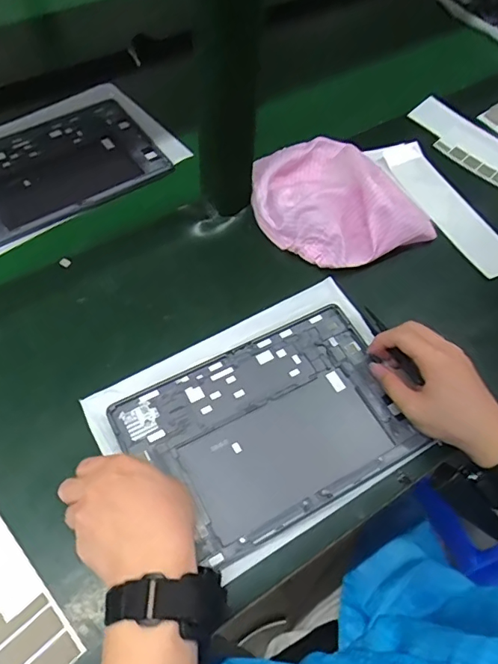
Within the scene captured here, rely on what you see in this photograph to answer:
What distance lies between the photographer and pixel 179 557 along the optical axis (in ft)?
1.02

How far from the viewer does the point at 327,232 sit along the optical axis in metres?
0.55

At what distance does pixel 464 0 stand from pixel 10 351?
3.295ft

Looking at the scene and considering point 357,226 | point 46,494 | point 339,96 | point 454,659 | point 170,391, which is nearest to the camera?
point 454,659

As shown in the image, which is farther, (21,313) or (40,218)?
(40,218)

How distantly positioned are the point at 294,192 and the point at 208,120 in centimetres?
13.8

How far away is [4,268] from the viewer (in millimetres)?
549

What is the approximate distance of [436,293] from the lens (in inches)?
21.63

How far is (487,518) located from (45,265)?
1.682ft

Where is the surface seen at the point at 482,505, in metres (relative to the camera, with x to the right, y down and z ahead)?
(0.209, 0.155, 0.442)

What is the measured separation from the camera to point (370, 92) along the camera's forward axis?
736 millimetres

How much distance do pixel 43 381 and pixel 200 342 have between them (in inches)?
6.03

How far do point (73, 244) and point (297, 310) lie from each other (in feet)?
0.87

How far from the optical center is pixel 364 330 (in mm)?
506

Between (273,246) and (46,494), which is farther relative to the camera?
(273,246)

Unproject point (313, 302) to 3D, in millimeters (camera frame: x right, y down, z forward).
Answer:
(70, -32, 533)

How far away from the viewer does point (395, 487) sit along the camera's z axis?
441 millimetres

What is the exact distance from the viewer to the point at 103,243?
22.07 inches

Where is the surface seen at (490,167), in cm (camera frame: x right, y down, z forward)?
(32.6, -22.3, 66.7)

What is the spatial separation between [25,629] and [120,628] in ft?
0.44

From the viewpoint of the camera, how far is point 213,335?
51.3 cm

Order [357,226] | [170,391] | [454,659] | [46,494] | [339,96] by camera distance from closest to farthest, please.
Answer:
[454,659]
[46,494]
[170,391]
[357,226]
[339,96]

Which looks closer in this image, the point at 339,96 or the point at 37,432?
the point at 37,432
